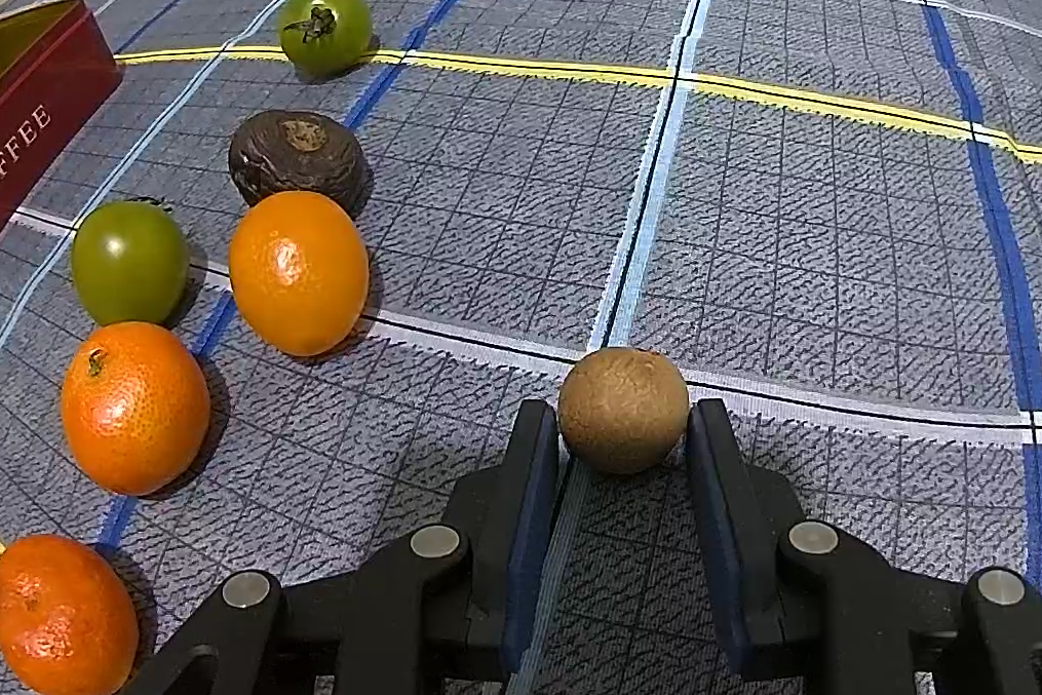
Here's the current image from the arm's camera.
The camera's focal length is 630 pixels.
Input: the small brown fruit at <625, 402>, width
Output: roughly 2.4 centimetres
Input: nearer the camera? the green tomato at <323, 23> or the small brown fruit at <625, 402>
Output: Should be the small brown fruit.
